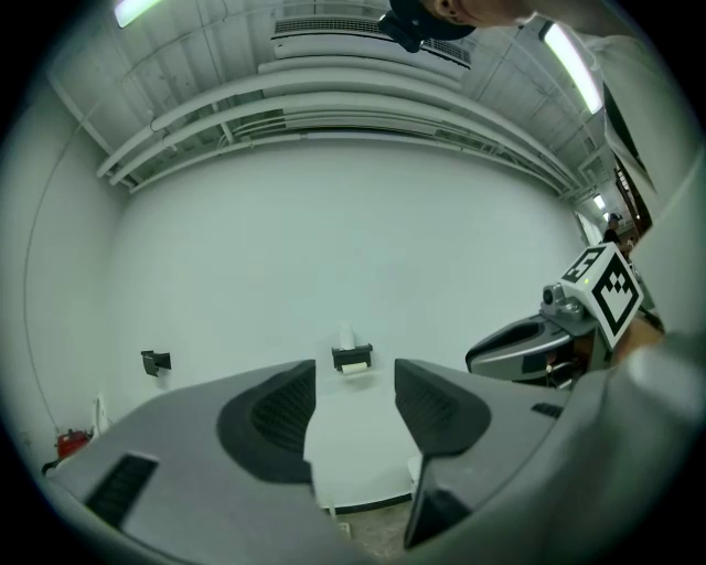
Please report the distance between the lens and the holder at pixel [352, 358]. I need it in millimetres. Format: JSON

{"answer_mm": 645}

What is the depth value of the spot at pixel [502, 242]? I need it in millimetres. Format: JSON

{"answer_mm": 994}

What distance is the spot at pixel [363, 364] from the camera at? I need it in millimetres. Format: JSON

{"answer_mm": 618}

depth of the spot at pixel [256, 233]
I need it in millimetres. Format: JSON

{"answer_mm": 805}

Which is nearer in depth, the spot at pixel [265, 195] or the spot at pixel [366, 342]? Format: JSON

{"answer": "spot at pixel [366, 342]"}

